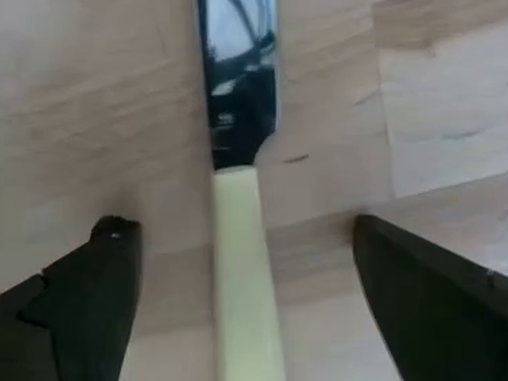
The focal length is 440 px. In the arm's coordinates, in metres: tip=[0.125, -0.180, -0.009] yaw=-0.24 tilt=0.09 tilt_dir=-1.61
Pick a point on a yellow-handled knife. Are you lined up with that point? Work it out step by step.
Yellow-handled knife: pixel (241, 272)
Going straight down, the gripper lands at: (244, 230)
Offset right in the image ≈ 0.000 m
Offset up in the image ≈ -0.011 m
Image right, in the arm's axes = (cos(yaw), sin(yaw)) = (cos(-0.24), sin(-0.24)) = (0.971, -0.238)
Image up, in the arm's axes = (-sin(yaw), cos(yaw)) = (0.238, 0.971)
Move = offset right * image right + offset up * image up = 0.000 * (0.971, -0.238) + (-0.011) * (0.238, 0.971) = (-0.003, -0.011) m
Target = tip + move = (0.125, -0.180) + (-0.003, -0.011) = (0.122, -0.191) m
Distance to move = sqrt((-0.003)^2 + (-0.011)^2) = 0.011 m
Lined up (within 0.02 m)? 0.011 < 0.02, so yes
